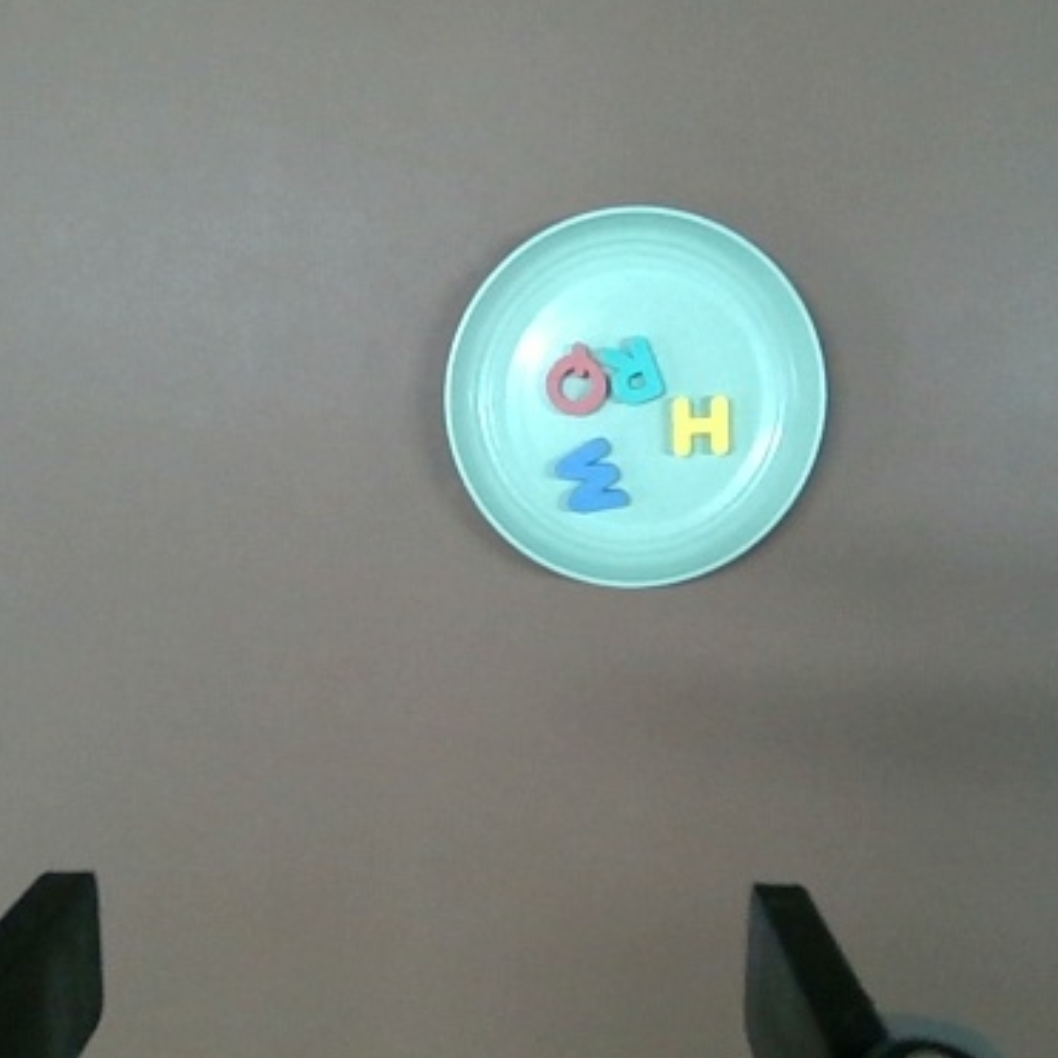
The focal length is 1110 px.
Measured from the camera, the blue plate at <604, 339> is 600 millimetres away.
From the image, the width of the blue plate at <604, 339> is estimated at 199 millimetres.
